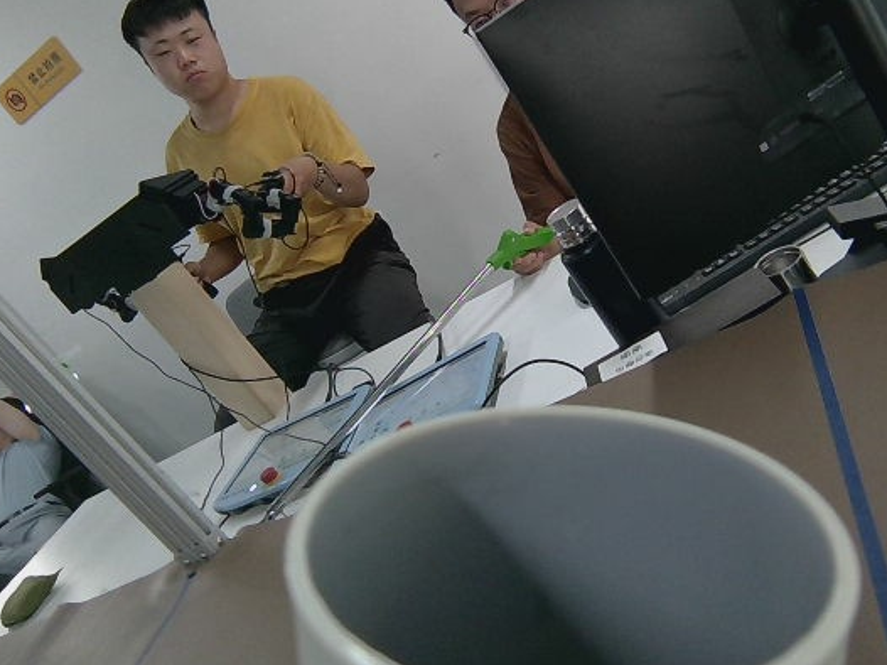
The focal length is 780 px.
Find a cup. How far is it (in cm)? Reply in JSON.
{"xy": [574, 551], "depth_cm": 15.7}
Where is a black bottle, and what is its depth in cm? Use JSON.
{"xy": [629, 316], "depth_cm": 91.5}
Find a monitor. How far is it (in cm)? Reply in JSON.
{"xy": [675, 66], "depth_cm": 71.8}
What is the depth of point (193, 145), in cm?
198.4
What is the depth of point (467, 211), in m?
2.841
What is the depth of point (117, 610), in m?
1.054
